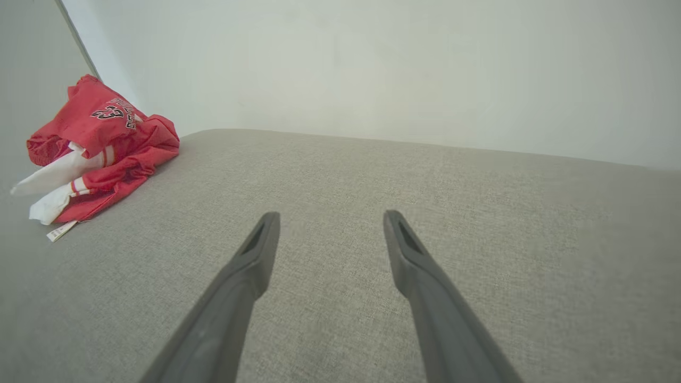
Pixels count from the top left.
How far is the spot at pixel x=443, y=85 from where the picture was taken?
About 0.483 m from the camera.
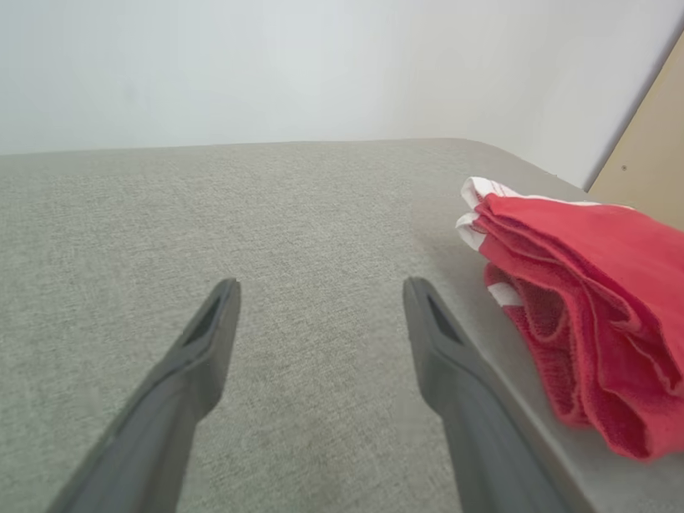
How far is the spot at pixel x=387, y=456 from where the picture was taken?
About 0.146 m from the camera.
